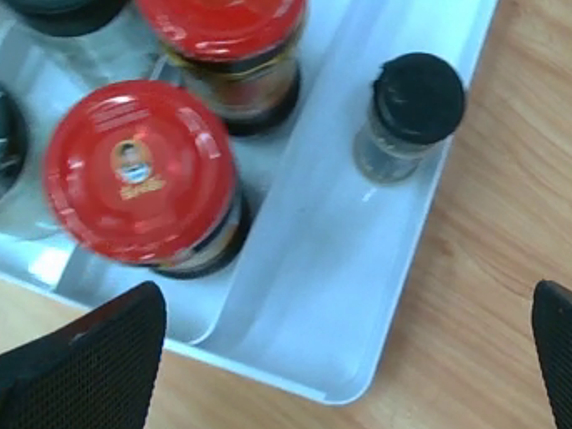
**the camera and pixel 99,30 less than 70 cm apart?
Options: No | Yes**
Yes

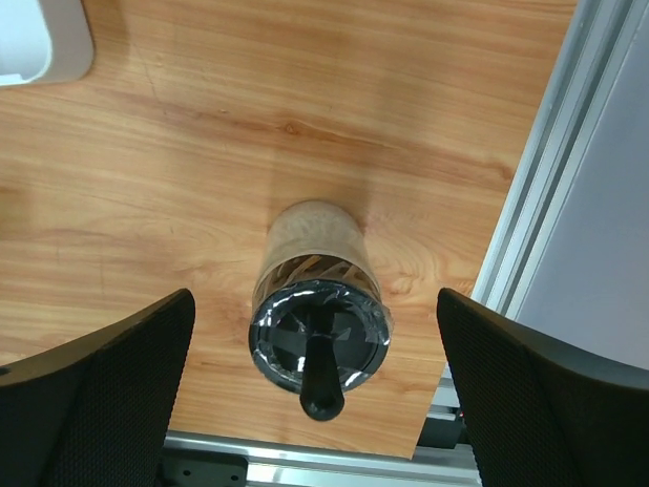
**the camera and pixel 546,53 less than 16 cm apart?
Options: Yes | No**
No

